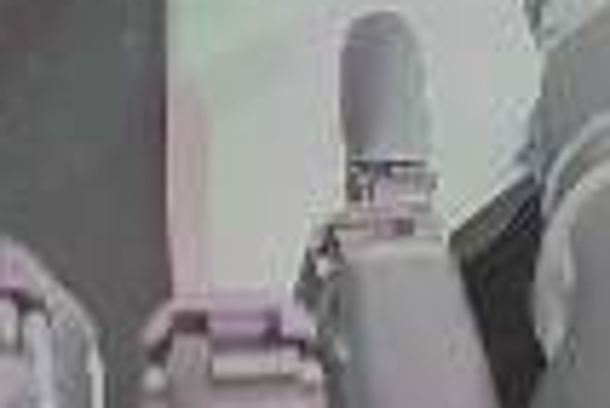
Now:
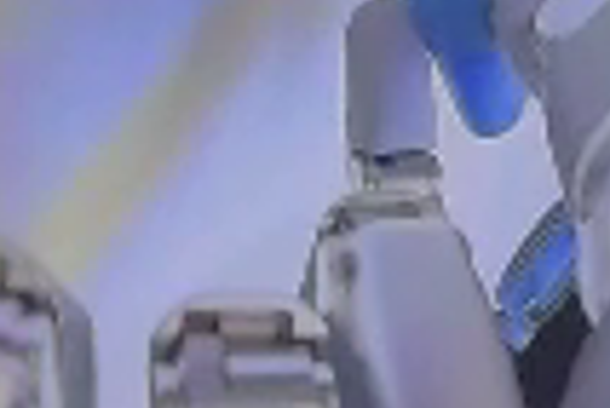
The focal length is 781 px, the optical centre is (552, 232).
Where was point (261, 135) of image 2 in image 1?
out of view
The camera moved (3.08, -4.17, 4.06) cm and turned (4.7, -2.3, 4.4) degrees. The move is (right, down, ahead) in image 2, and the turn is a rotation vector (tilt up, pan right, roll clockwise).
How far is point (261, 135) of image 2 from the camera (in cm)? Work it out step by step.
In image 1: out of view, so can't triangulate
Depth ≈ 16.2 cm
